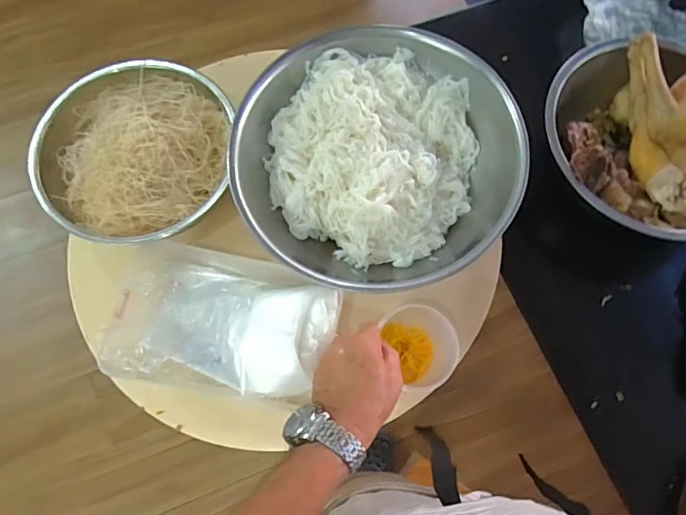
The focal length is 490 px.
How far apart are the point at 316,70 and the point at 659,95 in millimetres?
436

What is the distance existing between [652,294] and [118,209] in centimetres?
71.6

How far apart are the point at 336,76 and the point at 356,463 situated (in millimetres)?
459

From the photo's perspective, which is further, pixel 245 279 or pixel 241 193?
pixel 245 279

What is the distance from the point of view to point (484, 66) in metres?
0.609

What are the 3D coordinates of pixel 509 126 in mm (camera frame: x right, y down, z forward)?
(207, -162, 597)

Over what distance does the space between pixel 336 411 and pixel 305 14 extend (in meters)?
1.605

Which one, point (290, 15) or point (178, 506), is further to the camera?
point (290, 15)

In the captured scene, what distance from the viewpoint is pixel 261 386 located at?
576 mm

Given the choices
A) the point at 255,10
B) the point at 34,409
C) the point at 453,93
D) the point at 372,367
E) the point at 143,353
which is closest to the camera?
the point at 372,367

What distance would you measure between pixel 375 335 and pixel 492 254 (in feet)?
0.817

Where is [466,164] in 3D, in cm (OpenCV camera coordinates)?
(16.6, -12.5, 64.9)

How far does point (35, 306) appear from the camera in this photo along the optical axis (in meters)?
1.314

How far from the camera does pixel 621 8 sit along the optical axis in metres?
0.771

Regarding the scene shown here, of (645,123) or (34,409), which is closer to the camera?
(645,123)

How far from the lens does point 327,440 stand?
0.415 meters

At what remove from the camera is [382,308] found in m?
0.651

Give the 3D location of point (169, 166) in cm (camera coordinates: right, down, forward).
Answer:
(-20.9, -11.0, 61.4)

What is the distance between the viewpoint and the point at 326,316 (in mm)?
593

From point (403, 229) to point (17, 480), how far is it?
130.2cm

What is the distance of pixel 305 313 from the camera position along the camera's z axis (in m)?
0.589

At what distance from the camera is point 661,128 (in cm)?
60.2

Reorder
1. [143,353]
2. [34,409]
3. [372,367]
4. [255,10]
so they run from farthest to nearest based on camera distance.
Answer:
[255,10], [34,409], [143,353], [372,367]
